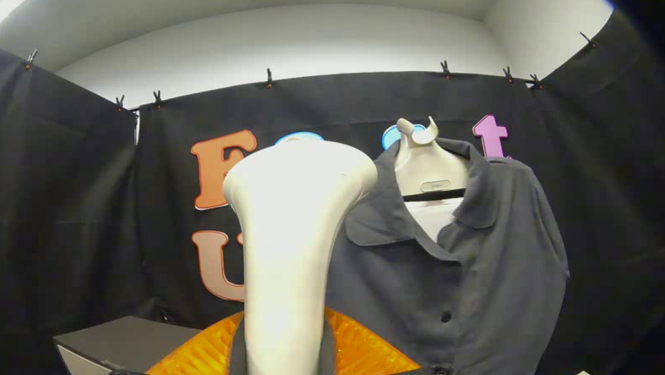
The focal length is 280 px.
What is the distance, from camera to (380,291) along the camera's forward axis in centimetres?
34.0

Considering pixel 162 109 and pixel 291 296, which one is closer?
pixel 291 296

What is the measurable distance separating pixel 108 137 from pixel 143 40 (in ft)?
5.39

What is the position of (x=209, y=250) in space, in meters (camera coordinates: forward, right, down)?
(0.968, -0.470, 0.279)

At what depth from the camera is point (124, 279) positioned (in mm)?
815

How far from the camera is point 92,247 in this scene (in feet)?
2.26

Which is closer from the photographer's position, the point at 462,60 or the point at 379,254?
the point at 379,254

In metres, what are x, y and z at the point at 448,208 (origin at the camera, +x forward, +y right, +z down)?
(0.373, 0.168, 0.033)

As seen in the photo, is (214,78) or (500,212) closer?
(500,212)

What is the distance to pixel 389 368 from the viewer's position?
0.251ft

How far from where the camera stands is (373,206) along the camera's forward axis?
1.234 ft

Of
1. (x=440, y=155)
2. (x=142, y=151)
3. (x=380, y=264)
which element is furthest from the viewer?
(x=142, y=151)

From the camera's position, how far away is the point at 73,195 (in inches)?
25.45

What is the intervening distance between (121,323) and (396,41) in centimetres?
226.2

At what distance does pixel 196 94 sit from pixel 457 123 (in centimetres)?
117.0

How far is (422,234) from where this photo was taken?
0.35 m

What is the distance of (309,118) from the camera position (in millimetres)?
1080

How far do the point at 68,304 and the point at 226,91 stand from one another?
3.907 feet

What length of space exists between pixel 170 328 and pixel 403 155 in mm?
736

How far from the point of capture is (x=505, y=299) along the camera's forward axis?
0.32m

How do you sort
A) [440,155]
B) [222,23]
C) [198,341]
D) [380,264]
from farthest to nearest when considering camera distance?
[222,23]
[440,155]
[380,264]
[198,341]

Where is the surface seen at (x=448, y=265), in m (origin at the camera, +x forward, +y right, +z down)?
(0.340, 0.161, 0.117)

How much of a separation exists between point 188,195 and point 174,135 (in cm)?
33.6
